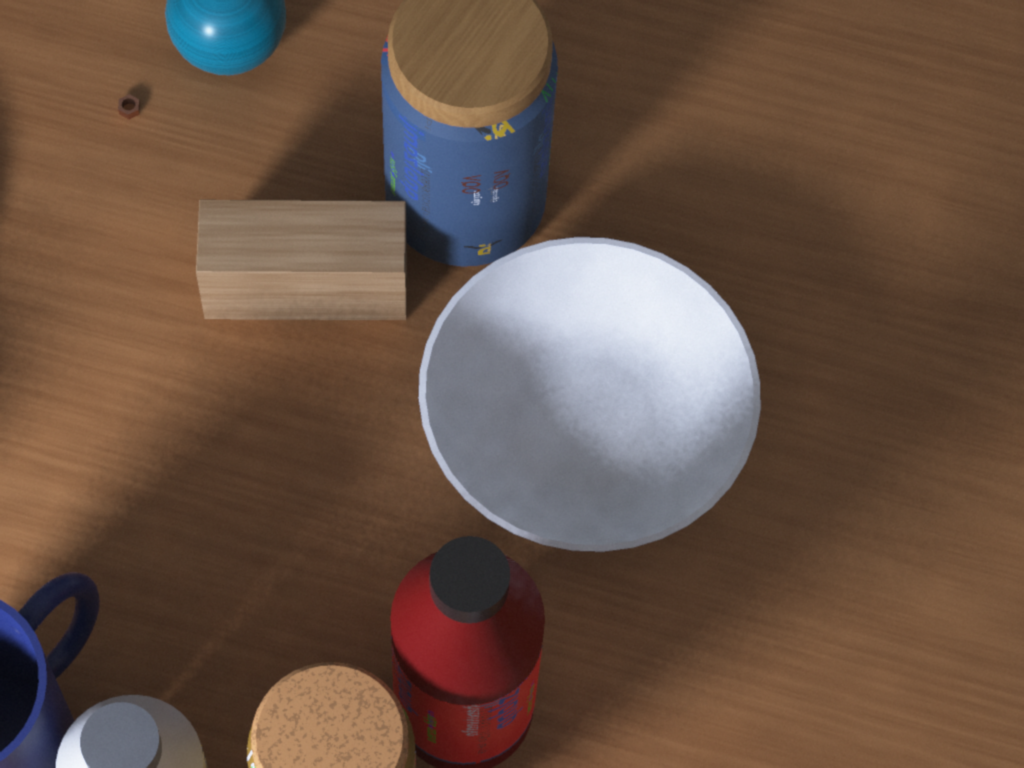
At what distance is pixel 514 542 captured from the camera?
1145mm

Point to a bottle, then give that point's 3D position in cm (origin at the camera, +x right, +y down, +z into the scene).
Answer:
(467, 653), at (-1.7, 10.2, 97.9)

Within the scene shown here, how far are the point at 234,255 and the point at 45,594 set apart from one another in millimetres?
193

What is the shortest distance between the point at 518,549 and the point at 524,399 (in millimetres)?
71

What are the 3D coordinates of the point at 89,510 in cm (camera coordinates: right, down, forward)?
(-18.8, 5.6, 114.5)

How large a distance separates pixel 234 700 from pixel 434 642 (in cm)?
16.3

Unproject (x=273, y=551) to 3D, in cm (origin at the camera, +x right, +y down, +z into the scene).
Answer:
(-10.5, 7.4, 114.0)

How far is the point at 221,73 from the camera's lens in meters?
1.213

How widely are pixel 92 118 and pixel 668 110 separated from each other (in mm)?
275

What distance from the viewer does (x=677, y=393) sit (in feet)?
3.835

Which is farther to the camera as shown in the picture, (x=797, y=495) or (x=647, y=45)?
(x=647, y=45)

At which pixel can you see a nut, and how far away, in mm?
(126,101), 1225 mm

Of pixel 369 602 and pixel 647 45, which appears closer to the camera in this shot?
pixel 369 602

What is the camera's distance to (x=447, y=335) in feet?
3.765

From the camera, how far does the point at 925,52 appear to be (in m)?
1.252

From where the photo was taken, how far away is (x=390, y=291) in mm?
1158

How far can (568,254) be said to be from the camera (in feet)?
3.820

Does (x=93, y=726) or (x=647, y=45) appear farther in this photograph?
(x=647, y=45)

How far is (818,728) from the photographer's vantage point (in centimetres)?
111.5
